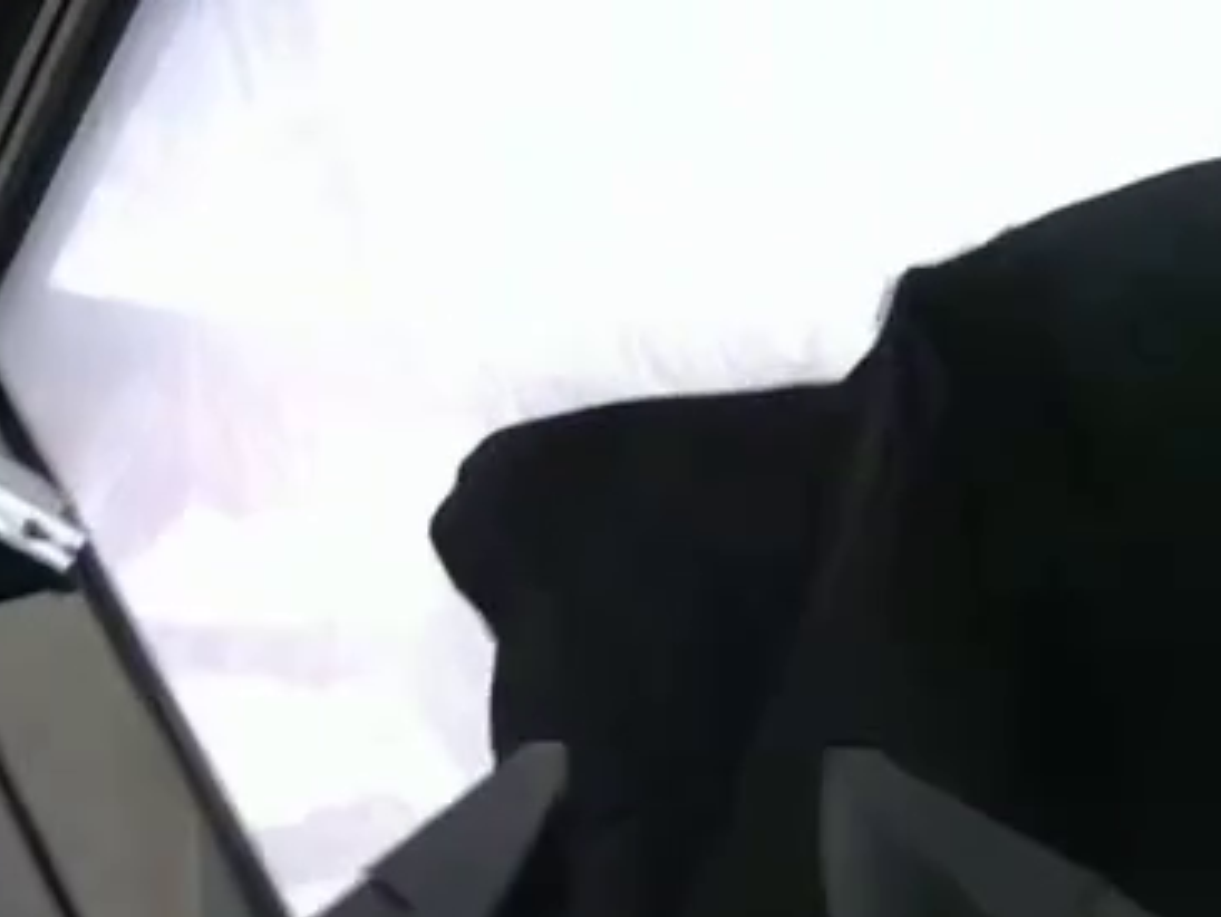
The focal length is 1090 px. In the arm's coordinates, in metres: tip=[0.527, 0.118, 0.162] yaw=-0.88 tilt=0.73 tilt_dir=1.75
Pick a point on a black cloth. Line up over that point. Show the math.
Black cloth: at (1182, 553)
Going straight down, the gripper lands at: (1075, 683)
Gap right in the image ≈ 0.019 m
Gap up in the image ≈ 0.027 m
Image right, in the arm's axes = (cos(yaw), sin(yaw)) = (cos(-0.88), sin(-0.88)) = (0.637, -0.771)
Image up, in the arm's axes = (-sin(yaw), cos(yaw)) = (0.771, 0.637)
Move = gap right × image right + gap up × image up = 0.019 × (0.637, -0.771) + 0.027 × (0.771, 0.637) = (0.033, 0.003) m
Target = tip + move = (0.527, 0.118) + (0.033, 0.003) = (0.560, 0.121) m
Length of the move = √(0.033² + 0.003²) = 0.033 m
Lined up before the move (within 0.02 m)? 0.033 ≥ 0.02, so no
